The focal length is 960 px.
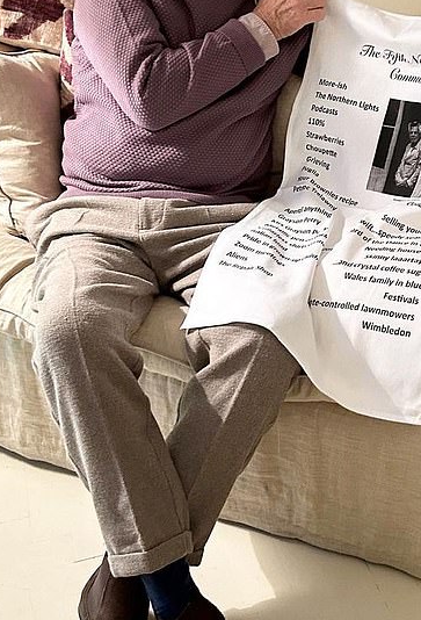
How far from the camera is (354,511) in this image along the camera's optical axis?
1577mm

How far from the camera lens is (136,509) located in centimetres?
133

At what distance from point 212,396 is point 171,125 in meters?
0.51

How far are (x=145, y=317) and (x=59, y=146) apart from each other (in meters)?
0.51

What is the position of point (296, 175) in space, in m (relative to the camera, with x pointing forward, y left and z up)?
(1.77, -0.16, 0.25)

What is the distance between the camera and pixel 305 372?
1.41 metres

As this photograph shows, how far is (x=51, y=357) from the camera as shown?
1.36 meters

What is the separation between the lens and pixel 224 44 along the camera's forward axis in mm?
1627

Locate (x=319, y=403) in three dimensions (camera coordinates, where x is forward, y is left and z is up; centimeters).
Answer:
(151, -17, -15)

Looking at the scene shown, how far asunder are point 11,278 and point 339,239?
0.57 meters

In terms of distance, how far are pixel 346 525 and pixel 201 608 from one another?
315 millimetres

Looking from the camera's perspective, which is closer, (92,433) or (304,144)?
(92,433)

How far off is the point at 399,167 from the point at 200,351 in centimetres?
51

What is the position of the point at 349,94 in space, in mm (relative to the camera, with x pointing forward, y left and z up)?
(1731, -253, 390)

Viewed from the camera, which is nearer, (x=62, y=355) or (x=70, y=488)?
(x=62, y=355)

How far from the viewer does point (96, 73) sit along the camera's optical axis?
66.7 inches

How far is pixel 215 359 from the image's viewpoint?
1.42 metres

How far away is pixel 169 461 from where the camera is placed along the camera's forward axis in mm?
1369

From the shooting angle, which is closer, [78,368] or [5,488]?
[78,368]

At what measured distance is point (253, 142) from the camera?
5.70 feet

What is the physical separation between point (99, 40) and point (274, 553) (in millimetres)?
918
